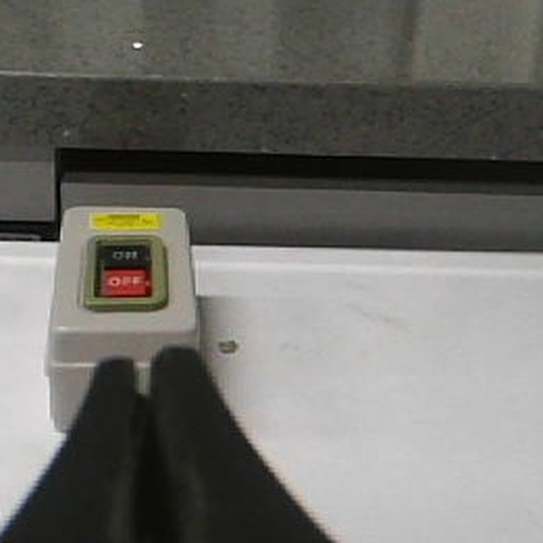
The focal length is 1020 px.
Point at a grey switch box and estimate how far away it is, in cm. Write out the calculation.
Position in the image: (125, 290)
Edge pixels: (50, 318), (198, 318)
Size in pixels = 198 - 50 = 148 px
Physical size ≈ 5.6 cm
Depth = focal length · physical size / size in pixels = 1020 · 5.6 / 148 = 38.6 cm
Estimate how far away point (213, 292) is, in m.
0.50
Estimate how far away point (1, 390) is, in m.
0.43
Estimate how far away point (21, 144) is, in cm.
51.2
